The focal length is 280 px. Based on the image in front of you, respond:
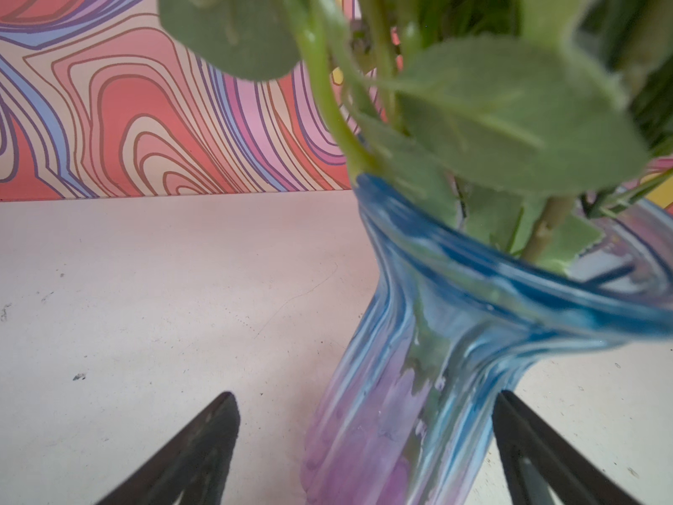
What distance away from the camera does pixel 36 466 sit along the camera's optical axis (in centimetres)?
20.6

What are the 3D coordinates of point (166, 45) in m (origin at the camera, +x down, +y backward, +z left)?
(-0.270, -0.416, 0.233)

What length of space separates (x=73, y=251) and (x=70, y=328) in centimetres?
12.1

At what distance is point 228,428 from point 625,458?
13.38 inches

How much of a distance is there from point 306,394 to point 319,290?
0.123 metres

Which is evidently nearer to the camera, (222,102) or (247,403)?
(247,403)

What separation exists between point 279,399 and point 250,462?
0.147ft

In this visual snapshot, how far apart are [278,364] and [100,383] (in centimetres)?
13.6

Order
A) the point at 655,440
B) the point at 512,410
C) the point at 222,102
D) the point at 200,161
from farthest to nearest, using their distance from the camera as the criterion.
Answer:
the point at 200,161 → the point at 222,102 → the point at 655,440 → the point at 512,410

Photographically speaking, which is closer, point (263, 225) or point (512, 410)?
point (512, 410)

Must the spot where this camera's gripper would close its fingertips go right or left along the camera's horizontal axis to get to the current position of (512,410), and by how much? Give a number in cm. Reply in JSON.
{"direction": "right", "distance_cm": 4.1}

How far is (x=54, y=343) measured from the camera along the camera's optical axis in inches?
10.72

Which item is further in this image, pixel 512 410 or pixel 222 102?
pixel 222 102

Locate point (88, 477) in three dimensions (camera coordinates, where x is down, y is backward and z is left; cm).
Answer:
(13.6, -20.3, 15.9)

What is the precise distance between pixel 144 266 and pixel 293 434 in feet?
0.845

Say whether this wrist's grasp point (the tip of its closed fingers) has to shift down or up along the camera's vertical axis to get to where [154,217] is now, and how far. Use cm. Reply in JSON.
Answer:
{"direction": "up", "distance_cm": 9.7}

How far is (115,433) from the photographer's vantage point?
8.77 inches

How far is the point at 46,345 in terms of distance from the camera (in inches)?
10.63

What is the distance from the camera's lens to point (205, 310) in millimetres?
313

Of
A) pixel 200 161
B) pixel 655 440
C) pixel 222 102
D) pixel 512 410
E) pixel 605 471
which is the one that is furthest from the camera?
pixel 200 161

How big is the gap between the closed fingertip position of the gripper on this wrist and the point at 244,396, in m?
0.187

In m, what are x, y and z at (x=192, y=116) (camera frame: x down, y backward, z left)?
(-0.201, -0.469, 0.224)

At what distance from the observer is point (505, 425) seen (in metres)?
0.081

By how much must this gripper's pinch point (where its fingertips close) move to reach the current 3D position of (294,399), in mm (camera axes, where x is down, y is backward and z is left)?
(68, -155, 44)

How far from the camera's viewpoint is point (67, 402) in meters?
0.236

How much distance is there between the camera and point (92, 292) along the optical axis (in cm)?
31.8

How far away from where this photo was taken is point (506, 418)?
0.264 ft
